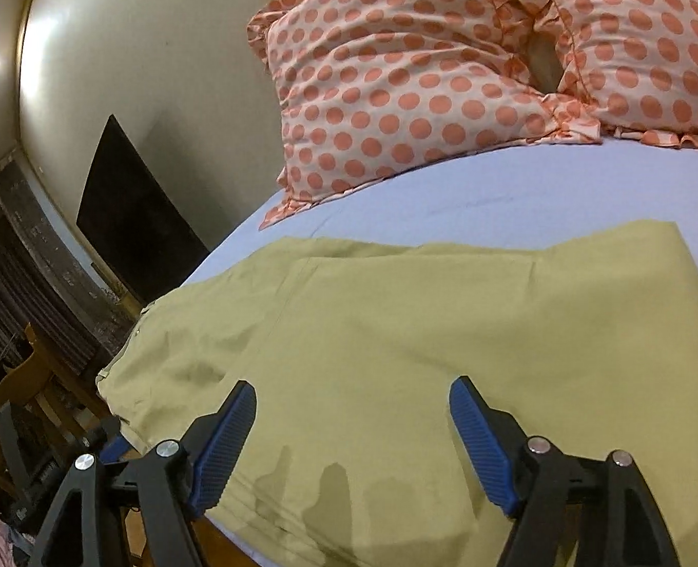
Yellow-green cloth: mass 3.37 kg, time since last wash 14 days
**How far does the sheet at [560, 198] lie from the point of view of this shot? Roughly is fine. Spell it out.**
twenty-one centimetres

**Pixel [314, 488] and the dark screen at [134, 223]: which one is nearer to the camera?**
pixel [314, 488]

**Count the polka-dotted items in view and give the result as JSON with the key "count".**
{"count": 2}

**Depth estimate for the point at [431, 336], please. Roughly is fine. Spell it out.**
seventeen centimetres

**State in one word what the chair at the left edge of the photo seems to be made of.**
Wood

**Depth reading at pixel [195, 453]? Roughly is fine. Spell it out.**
seven centimetres

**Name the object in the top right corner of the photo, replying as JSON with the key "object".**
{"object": "pillow"}

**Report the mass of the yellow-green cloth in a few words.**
3.37 kg

